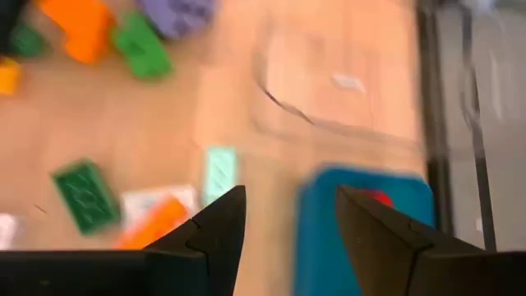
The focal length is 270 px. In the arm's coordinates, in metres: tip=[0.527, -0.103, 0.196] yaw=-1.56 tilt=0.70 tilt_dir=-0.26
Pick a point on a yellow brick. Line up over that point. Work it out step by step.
Yellow brick: at (10, 67)
Where the gripper would land: (235, 219)
Offset right in the image ~ -0.232 m
Offset up in the image ~ 0.141 m
Image right, in the arm's axes = (cos(yaw), sin(yaw)) = (cos(-1.56), sin(-1.56)) = (0.011, -1.000)
Image up, in the arm's axes = (-sin(yaw), cos(yaw)) = (1.000, 0.011)
Move = offset right * image right + offset up * image up = -0.232 * (0.011, -1.000) + 0.141 * (1.000, 0.011) = (0.138, 0.234) m
New position = tip + move = (0.527, -0.103) + (0.138, 0.234) = (0.665, 0.131) m
Distance to move = sqrt(0.138**2 + 0.234**2) = 0.272 m
Already lined up (within 0.02 m)? 0.272 >= 0.02, so no
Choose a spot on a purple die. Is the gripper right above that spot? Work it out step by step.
Purple die: at (179, 16)
Where the gripper would land: (235, 219)
Offset right in the image ~ -0.073 m
Offset up in the image ~ 0.195 m
Image right, in the arm's axes = (cos(yaw), sin(yaw)) = (cos(-1.56), sin(-1.56)) = (0.011, -1.000)
Image up, in the arm's axes = (-sin(yaw), cos(yaw)) = (1.000, 0.011)
Move = offset right * image right + offset up * image up = -0.073 * (0.011, -1.000) + 0.195 * (1.000, 0.011) = (0.194, 0.075) m
New position = tip + move = (0.527, -0.103) + (0.194, 0.075) = (0.721, -0.028) m
Distance to move = sqrt(0.194**2 + 0.075**2) = 0.208 m
Lined up (within 0.02 m)? 0.208 >= 0.02, so no
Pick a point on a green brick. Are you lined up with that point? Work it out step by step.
Green brick: at (79, 182)
Where the gripper would land: (235, 219)
Offset right in the image ~ -0.147 m
Offset up in the image ~ 0.029 m
Image right, in the arm's axes = (cos(yaw), sin(yaw)) = (cos(-1.56), sin(-1.56)) = (0.011, -1.000)
Image up, in the arm's axes = (-sin(yaw), cos(yaw)) = (1.000, 0.011)
Move = offset right * image right + offset up * image up = -0.147 * (0.011, -1.000) + 0.029 * (1.000, 0.011) = (0.027, 0.147) m
New position = tip + move = (0.527, -0.103) + (0.027, 0.147) = (0.554, 0.044) m
Distance to move = sqrt(0.027**2 + 0.147**2) = 0.149 m
Lined up (within 0.02 m)? 0.149 >= 0.02, so no
